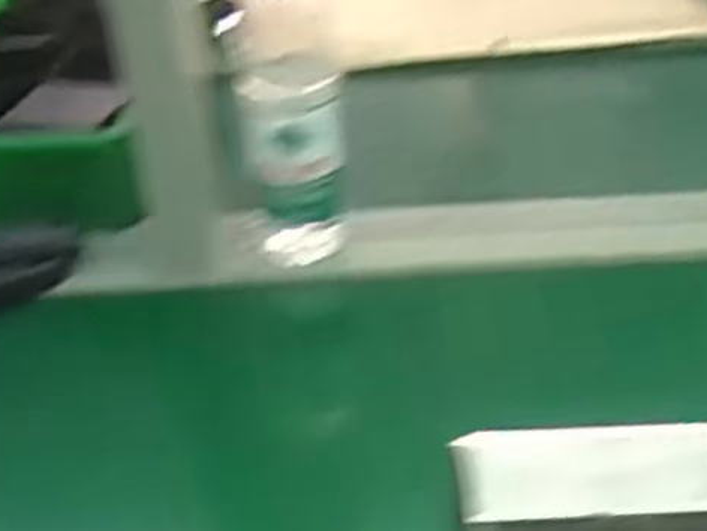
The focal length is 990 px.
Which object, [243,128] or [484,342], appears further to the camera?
[484,342]

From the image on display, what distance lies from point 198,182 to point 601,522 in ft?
1.483

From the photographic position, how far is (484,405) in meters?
0.948

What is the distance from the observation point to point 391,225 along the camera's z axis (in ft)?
2.653

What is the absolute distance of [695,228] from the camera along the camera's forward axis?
786 millimetres

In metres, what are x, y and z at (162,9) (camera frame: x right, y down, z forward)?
(-0.124, -0.165, 0.636)

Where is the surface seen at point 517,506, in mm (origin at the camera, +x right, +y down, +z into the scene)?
(56, 82, 342)

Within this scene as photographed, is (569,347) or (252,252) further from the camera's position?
(569,347)

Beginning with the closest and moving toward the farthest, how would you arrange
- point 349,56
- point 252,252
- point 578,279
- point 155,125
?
point 155,125
point 252,252
point 578,279
point 349,56

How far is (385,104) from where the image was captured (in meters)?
0.987

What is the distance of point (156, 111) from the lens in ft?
2.171

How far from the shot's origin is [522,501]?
1.126ft

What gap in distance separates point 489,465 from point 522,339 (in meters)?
0.601

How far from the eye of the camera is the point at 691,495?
0.344m

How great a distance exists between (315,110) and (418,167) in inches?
13.47

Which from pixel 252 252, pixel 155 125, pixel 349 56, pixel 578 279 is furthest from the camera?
pixel 349 56

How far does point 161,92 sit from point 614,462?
0.419 metres

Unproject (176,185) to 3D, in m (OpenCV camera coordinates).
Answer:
(-0.126, -0.057, 0.699)

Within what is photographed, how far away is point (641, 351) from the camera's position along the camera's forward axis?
3.013ft

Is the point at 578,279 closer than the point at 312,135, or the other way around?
the point at 312,135

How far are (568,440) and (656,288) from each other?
582 mm

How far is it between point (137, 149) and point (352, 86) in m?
0.360

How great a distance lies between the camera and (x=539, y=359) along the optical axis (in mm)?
942
